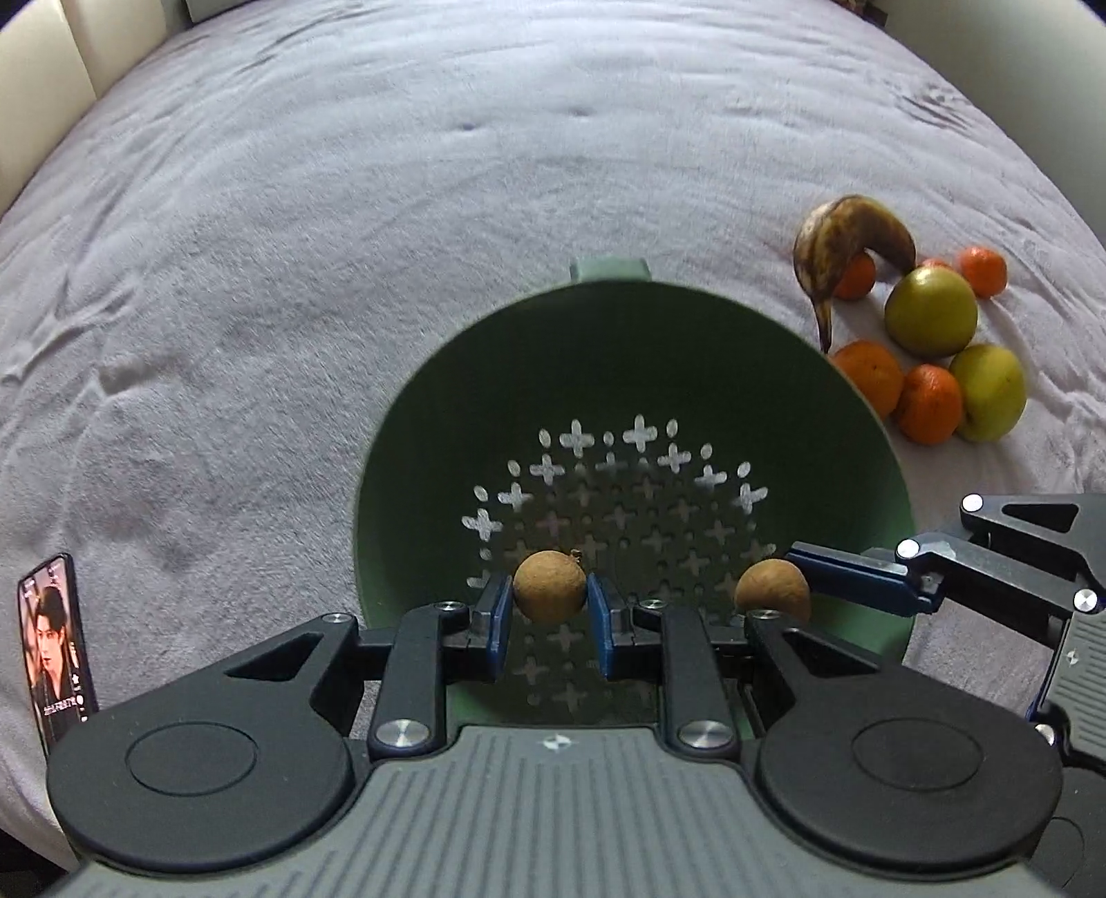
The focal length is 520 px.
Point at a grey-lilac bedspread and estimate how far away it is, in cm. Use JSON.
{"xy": [345, 242], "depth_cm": 31.4}
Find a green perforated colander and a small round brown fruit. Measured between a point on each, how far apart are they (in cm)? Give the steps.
Green perforated colander: at (622, 345), depth: about 21.6 cm
Small round brown fruit: at (549, 588), depth: about 14.2 cm
Difference across the image: about 9.1 cm
Depth difference = 21.6 - 14.2 = 7.4 cm
Total distance = sqrt(difference across the image^2 + depth difference^2) = sqrt(9.1^2 + 7.4^2) = 11.7 cm
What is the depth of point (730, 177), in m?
0.353
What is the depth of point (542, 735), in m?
0.063
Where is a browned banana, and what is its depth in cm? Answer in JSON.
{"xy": [850, 242], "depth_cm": 25.3}
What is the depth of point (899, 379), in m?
0.245
